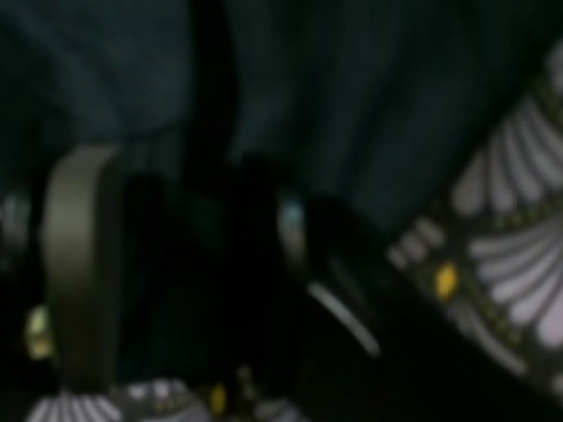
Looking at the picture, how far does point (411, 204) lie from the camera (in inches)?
4.48

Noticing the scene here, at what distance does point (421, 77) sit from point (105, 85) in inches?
2.42

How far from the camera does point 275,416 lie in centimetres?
12.9

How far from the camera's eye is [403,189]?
4.46 inches

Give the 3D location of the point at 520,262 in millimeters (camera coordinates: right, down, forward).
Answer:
(43, 10, 119)

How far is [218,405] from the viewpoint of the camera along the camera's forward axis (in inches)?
5.13

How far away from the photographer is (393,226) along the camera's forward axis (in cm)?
11.4

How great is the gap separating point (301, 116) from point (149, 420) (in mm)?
77

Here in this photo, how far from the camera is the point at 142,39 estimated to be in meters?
0.12

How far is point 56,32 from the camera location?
4.77 inches

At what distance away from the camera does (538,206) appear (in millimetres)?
119

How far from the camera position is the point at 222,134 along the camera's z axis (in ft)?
0.38

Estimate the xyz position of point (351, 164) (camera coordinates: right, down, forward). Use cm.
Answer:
(1.2, -0.8, 11.4)

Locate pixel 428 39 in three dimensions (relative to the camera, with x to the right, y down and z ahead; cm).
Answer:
(2.5, -3.1, 11.2)

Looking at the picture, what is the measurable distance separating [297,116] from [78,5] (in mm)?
52

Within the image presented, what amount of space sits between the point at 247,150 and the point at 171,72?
22 mm

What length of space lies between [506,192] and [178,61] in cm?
6.7
